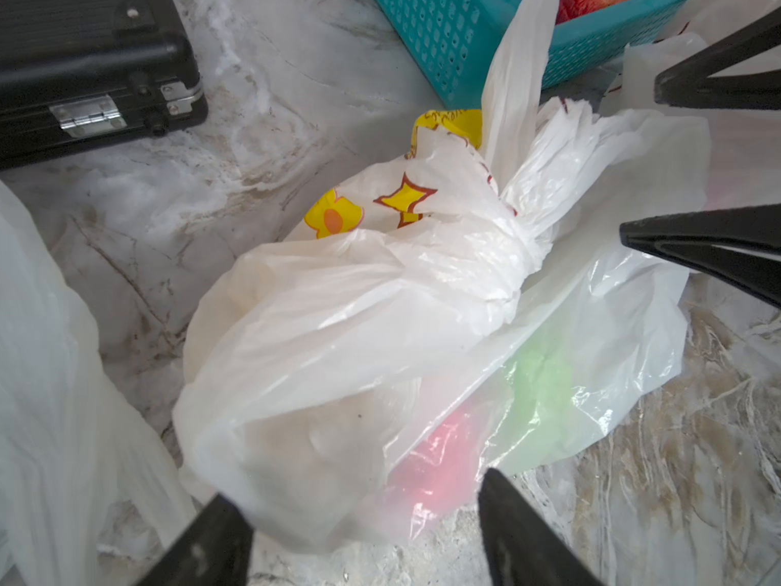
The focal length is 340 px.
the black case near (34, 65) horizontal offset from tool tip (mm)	left by 172
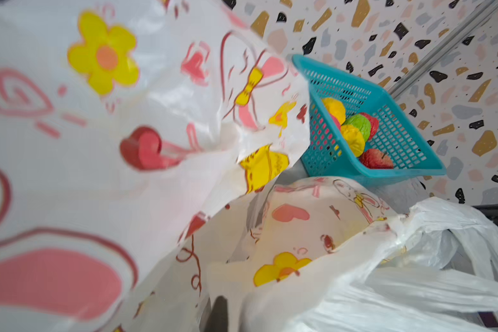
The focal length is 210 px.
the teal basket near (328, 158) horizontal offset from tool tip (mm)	right by 149
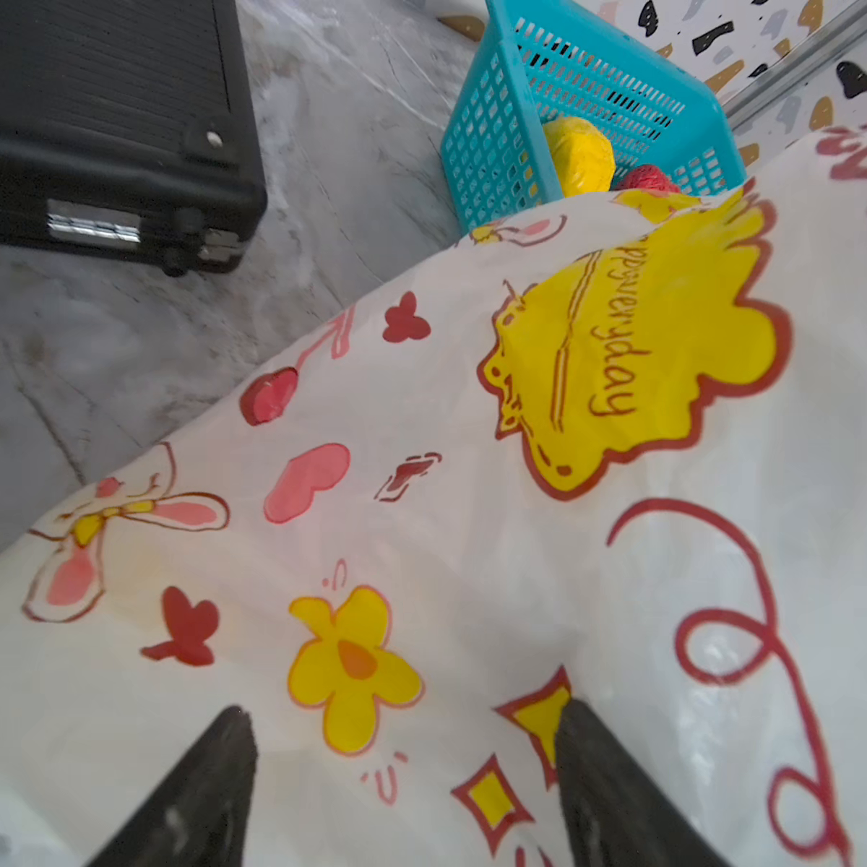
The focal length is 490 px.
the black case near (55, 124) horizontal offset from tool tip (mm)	left by 128
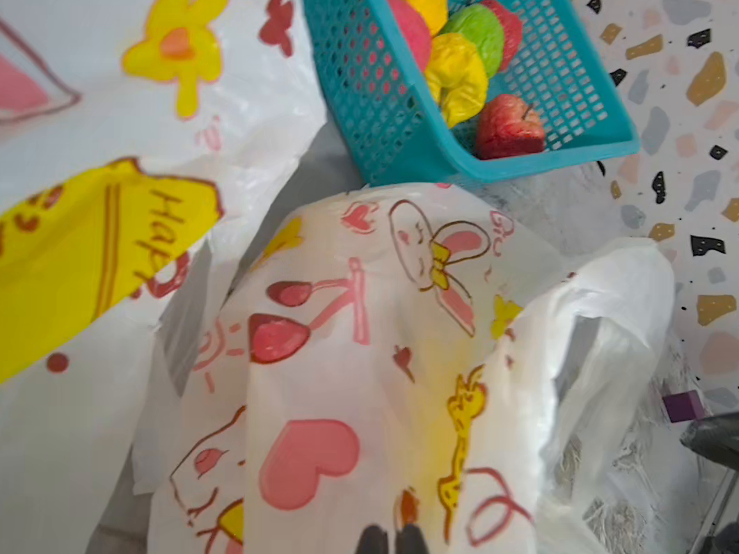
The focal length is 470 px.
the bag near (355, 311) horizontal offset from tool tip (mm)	left by 15
